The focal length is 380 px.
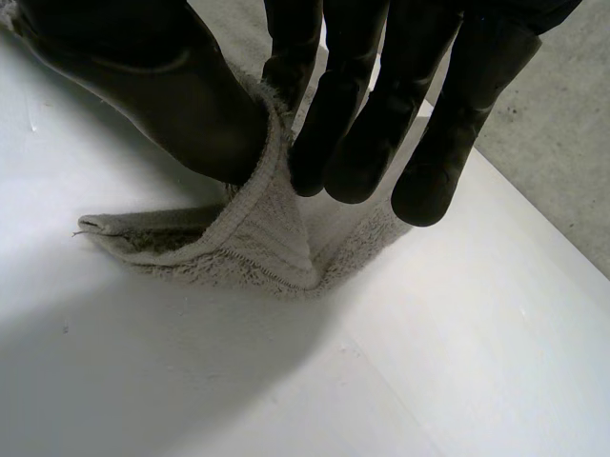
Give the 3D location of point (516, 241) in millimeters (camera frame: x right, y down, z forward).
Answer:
(275, 21, 478)

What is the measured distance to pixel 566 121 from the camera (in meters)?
0.542

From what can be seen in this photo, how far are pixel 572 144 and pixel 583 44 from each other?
0.134 m

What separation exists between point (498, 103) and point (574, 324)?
34.6cm

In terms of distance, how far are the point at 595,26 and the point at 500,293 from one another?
40.4 centimetres

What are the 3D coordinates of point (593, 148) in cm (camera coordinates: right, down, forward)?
(41.6, -11.0, 53.0)

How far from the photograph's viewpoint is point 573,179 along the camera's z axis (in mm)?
553

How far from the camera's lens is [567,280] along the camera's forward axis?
0.483m

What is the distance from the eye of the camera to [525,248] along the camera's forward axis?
1.571 feet

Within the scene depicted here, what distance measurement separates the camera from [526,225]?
527mm

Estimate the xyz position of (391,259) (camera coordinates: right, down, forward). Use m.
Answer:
(0.078, 0.030, 0.327)

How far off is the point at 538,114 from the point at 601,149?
0.096 metres

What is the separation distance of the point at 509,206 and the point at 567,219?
0.369 feet

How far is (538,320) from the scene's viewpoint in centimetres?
39.0

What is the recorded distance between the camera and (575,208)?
559 millimetres

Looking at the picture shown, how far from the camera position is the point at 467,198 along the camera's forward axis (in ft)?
1.582

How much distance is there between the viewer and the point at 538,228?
1.775 feet
